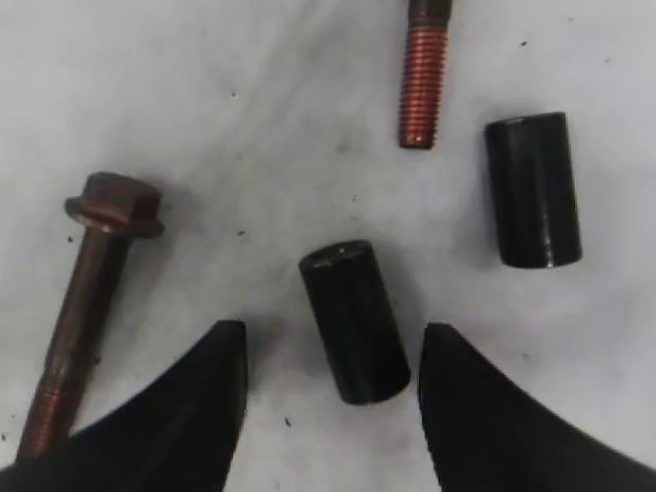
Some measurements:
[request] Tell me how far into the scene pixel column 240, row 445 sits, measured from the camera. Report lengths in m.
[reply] 0.128 metres.
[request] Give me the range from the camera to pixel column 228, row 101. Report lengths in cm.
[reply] 11.9 centimetres.
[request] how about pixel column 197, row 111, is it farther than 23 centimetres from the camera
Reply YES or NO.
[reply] NO.
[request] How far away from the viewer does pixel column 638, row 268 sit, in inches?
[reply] 5.2 inches.
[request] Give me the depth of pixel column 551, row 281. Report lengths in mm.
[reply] 130 millimetres.
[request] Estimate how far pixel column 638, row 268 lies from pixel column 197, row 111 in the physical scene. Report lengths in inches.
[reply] 4.6 inches.
